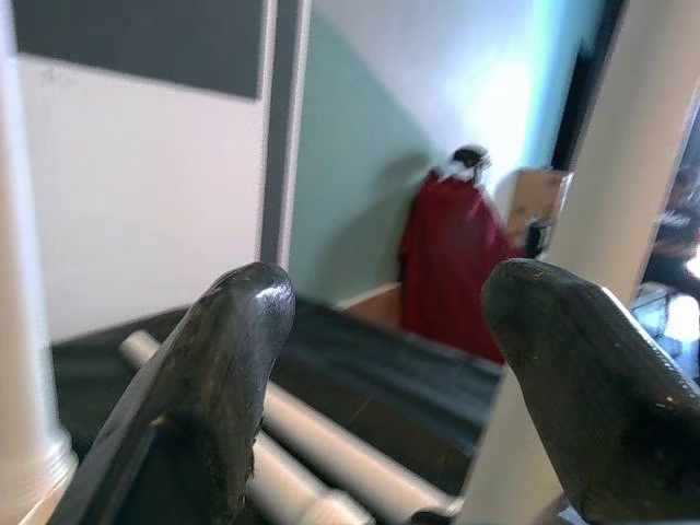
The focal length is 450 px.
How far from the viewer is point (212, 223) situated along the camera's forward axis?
824 millimetres

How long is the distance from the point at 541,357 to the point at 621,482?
0.85 inches

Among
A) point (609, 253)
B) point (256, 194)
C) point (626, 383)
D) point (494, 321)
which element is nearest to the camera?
point (626, 383)

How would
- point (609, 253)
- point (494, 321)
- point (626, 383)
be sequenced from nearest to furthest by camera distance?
1. point (626, 383)
2. point (494, 321)
3. point (609, 253)

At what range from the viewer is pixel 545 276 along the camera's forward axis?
0.269 feet

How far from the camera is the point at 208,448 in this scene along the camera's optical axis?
0.060 metres

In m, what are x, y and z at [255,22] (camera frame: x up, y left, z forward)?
(0.454, 0.191, 0.818)

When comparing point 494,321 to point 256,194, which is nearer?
point 494,321

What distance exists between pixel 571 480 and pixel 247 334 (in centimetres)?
5.7

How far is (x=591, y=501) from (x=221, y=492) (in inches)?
2.19

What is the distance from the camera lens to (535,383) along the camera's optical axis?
0.079m

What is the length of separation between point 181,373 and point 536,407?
0.060m

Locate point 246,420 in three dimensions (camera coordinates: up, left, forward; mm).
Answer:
(-25, 18, 71)

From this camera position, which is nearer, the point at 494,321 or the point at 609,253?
the point at 494,321

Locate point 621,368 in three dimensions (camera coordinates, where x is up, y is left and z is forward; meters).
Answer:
(-0.015, -0.037, 0.061)

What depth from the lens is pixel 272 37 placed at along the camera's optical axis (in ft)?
2.810

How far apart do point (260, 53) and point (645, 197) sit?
2.739 feet

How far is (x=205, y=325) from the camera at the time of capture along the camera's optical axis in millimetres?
69

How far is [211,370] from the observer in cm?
6.3

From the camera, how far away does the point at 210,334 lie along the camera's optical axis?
6.7 centimetres

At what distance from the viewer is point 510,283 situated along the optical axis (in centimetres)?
9.0

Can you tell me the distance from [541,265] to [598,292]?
0.017m

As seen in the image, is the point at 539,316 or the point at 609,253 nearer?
the point at 539,316
